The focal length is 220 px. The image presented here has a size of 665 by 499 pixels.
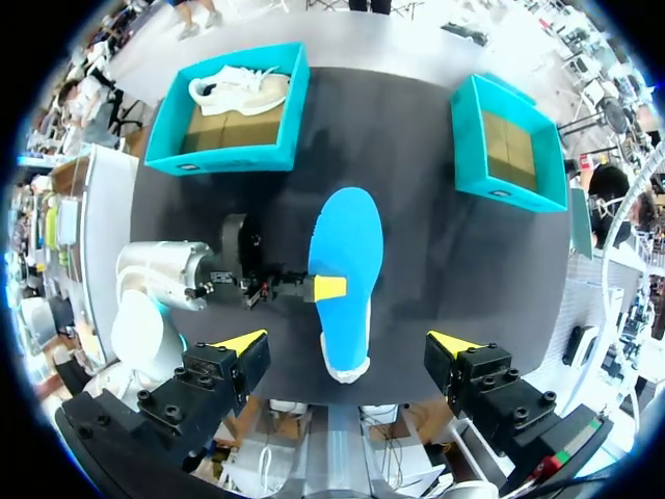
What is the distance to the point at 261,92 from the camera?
381mm

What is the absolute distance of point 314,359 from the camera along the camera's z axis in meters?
0.528

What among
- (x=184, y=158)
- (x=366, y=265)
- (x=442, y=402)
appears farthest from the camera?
(x=442, y=402)

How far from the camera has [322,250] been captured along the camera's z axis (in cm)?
25.5

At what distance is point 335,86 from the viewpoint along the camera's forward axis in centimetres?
45.5

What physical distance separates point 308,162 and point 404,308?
42.7 centimetres

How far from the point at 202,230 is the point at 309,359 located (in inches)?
17.40

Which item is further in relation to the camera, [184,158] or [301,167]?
[301,167]

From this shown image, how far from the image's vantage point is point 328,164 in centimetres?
48.1

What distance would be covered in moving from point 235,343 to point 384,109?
58.8 cm

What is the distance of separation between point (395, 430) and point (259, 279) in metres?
1.520

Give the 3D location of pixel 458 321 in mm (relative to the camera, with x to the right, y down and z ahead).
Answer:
(315, 187, 544)

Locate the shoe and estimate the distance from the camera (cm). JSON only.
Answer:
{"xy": [346, 376], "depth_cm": 43.7}

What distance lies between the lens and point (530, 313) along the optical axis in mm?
566

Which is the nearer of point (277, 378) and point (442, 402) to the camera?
point (277, 378)

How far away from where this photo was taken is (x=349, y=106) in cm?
46.5

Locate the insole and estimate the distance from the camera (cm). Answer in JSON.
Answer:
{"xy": [348, 243], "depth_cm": 25.6}

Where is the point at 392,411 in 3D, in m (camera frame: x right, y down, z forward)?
(0.265, 0.924, 1.042)

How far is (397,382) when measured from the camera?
55.1 centimetres
